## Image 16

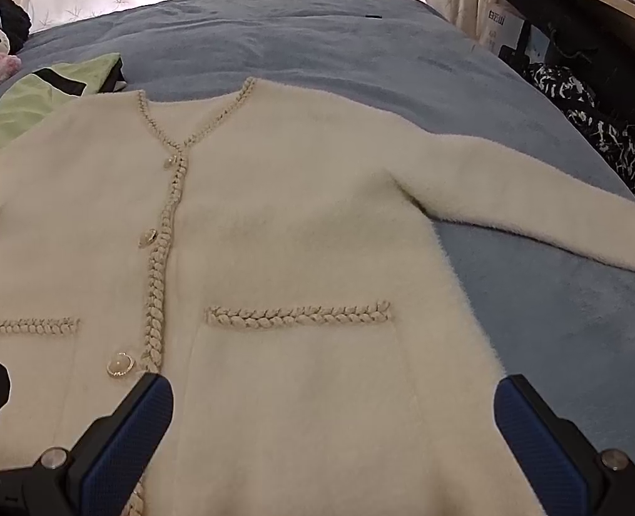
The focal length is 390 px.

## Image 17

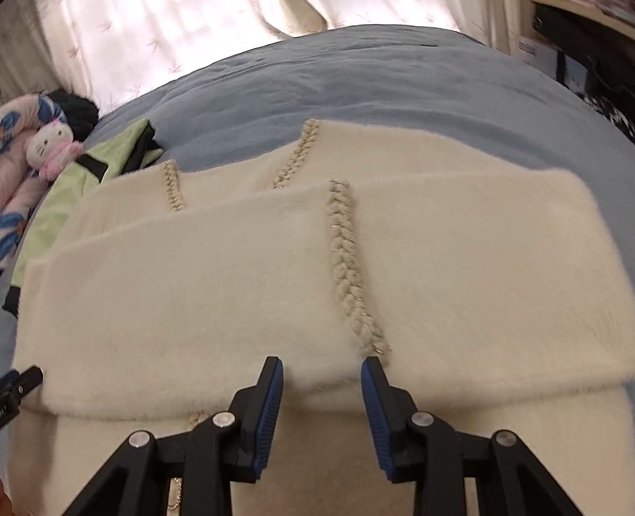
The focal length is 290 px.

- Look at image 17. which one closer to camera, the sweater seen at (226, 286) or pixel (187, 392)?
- Pixel (187, 392).
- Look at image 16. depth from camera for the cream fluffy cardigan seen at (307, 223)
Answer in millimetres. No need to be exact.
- 337mm.
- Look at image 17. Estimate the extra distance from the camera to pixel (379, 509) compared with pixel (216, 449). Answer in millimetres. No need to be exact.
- 25mm.
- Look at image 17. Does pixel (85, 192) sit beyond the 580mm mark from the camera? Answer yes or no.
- No.
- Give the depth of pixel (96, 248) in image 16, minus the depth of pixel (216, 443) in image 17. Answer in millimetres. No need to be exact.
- 248mm.
